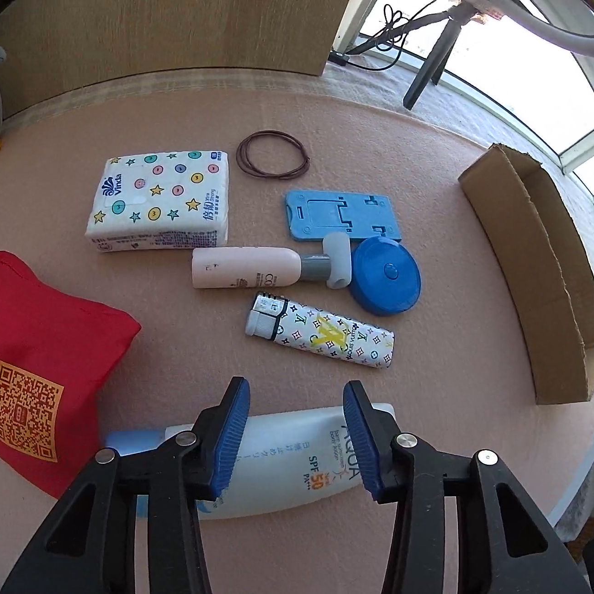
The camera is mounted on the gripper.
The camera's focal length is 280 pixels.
Which direction, left or right as seen in the image, should the blue round tape measure at x=384, y=285 be nudged to get it closer to the patterned lighter at x=280, y=320?
[A] right
[B] left
[B] left
A curtain drawn sideways across the camera's view hides the blue round tape measure at x=384, y=285 sooner than the bottle at x=214, y=267. Was it drawn from the left or right?
[A] right
[B] left
[A] right
